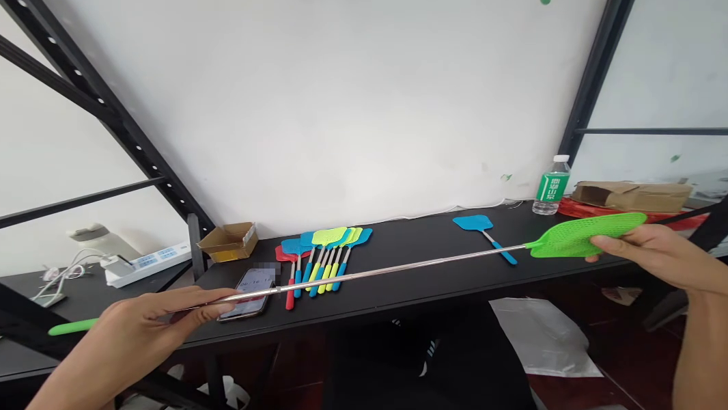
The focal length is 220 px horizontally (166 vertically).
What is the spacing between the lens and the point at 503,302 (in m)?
1.042

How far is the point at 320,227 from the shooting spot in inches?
30.50

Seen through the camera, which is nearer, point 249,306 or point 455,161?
point 249,306

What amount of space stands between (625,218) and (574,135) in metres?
0.622

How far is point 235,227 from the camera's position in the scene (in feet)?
2.416

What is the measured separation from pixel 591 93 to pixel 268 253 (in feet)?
3.455

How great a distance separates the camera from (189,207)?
673mm

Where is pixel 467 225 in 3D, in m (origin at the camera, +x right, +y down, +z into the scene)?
(0.307, 0.079, 0.612)

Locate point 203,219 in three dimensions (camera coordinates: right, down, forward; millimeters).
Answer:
(-468, 60, 695)

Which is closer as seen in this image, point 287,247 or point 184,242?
point 287,247

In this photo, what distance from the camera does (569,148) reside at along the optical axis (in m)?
0.628

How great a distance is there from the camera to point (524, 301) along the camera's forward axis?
1004 mm

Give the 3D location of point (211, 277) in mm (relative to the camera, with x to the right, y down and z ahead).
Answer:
(-374, 240, 571)

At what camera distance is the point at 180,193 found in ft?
2.161

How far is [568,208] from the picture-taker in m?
0.589

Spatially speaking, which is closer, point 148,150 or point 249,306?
point 249,306

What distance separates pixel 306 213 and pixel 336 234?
145 mm

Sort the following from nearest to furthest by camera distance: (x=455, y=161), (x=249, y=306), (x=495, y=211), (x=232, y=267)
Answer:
(x=249, y=306), (x=232, y=267), (x=455, y=161), (x=495, y=211)

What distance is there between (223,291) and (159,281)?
0.543 metres

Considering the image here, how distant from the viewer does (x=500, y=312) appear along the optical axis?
0.999 m

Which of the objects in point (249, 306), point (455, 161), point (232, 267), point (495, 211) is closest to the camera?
point (249, 306)

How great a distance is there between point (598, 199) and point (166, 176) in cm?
124.4

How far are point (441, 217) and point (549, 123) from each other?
0.492 metres
